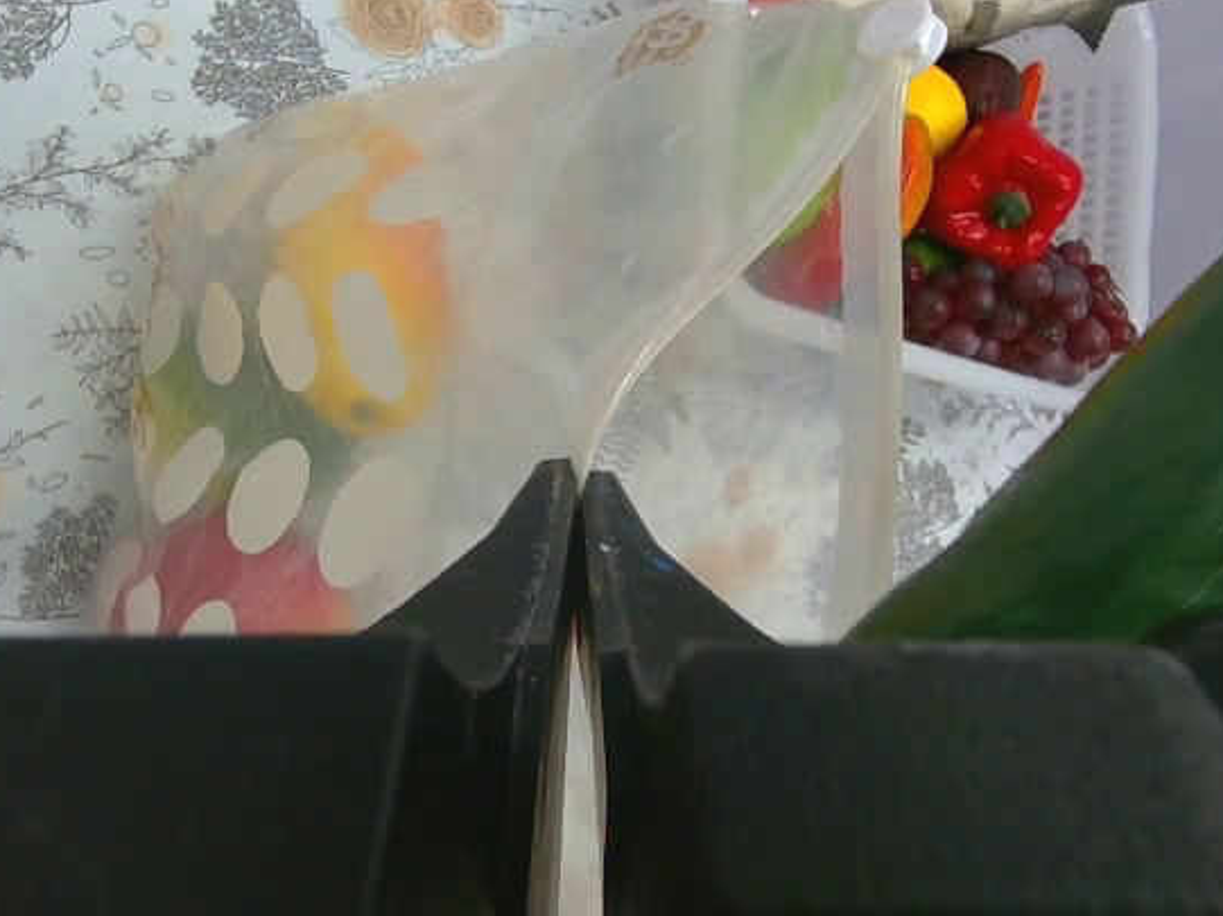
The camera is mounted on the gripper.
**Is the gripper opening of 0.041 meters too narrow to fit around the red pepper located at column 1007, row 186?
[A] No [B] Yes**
B

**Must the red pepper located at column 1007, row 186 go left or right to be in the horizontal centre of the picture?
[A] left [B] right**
A

